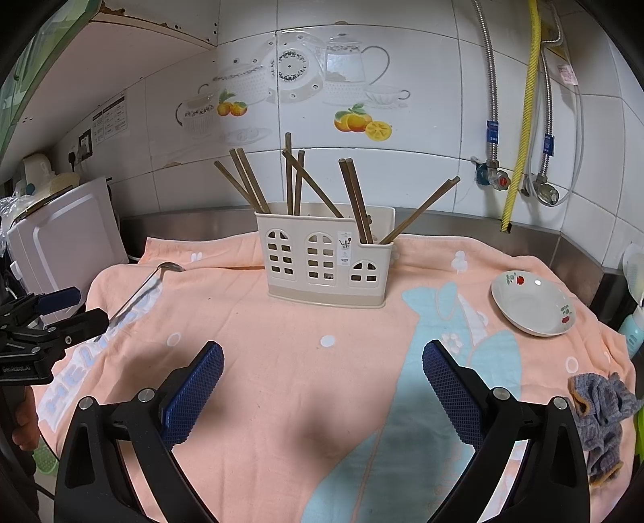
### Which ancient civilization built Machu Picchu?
The Inca

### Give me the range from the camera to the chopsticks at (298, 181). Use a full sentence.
The range from the camera to the chopsticks at (298, 181) is 0.272 meters.

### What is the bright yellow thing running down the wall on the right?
It is a yellow pipe or hose.

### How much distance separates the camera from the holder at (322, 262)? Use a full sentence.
The holder at (322, 262) appears at a camera distance of 0.346 meters.

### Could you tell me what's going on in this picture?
Black robotic grippers reach over a peach cloth on a counter by a white tiled wall, where a basket of brown sticks and a small plate have been set out.

